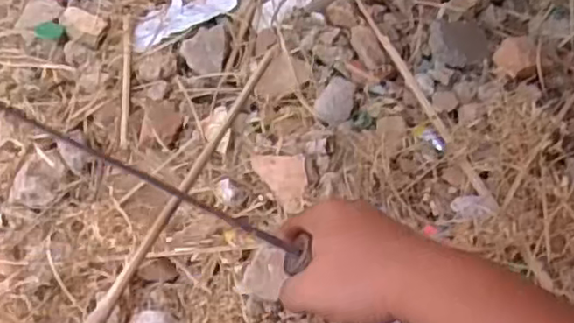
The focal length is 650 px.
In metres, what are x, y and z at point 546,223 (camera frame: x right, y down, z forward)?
(0.310, 0.074, 0.762)

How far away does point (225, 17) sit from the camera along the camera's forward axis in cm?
106.5

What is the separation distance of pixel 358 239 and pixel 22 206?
24.71 inches

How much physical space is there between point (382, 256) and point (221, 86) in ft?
2.090

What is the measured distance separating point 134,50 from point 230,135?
24.0 cm

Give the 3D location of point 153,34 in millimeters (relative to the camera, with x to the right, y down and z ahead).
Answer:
(-213, -203, 1043)

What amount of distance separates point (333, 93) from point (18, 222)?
46.6cm

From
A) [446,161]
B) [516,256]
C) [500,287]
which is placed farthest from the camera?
[446,161]

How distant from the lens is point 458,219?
79.9cm

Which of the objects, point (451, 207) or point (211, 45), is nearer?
point (451, 207)

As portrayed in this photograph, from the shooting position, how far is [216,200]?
0.867 meters

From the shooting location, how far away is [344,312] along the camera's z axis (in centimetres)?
38.8

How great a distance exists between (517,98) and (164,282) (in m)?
0.529

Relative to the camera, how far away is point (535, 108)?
0.866 metres

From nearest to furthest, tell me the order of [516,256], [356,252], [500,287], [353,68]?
[500,287] → [356,252] → [516,256] → [353,68]

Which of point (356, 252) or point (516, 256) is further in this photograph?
point (516, 256)

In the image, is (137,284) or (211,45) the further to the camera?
(211,45)

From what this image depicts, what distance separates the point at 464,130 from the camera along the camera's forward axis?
2.925ft

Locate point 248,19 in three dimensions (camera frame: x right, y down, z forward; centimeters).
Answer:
(-6.3, -23.1, 105.7)

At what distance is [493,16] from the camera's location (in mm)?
1065

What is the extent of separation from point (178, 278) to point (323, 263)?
44.6 cm

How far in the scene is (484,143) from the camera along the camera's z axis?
86.2 centimetres

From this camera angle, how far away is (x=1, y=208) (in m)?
0.874
